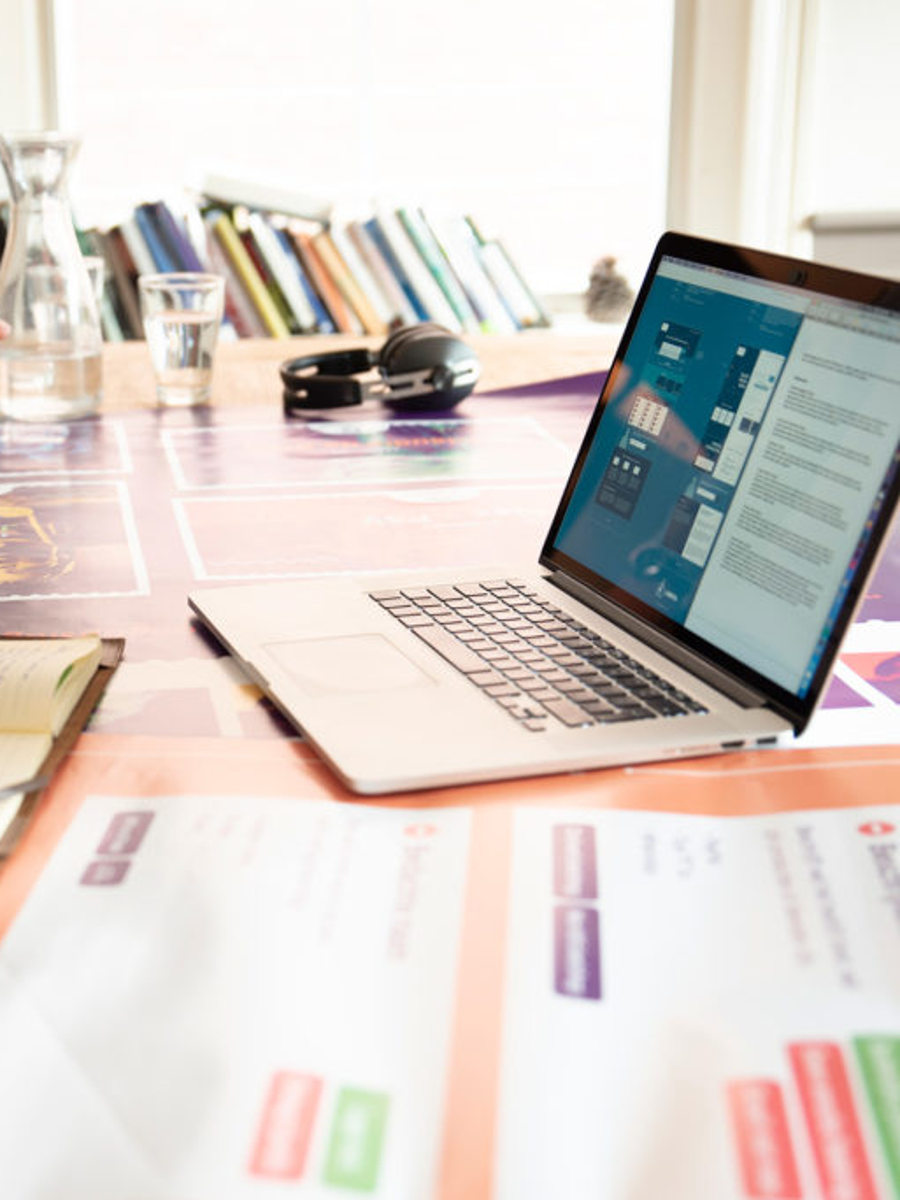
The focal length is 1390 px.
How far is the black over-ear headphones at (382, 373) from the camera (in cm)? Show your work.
Edges: (280, 370), (479, 368)
Real span ~ 21.5 cm
Span in the image = sqrt((479 - 280)**2 + (370 - 368)**2) = 199 px
Distance from the camera = focal length * real span / span in the image = 1390 * 21.5 / 199 = 150.2 cm
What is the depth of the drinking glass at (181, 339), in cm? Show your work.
Edges: (181, 272), (181, 406)
Real span ~ 14.7 cm
Span in the image = 406 - 272 = 134 px
Distance from the camera = focal length * real span / span in the image = 1390 * 14.7 / 134 = 152.5 cm
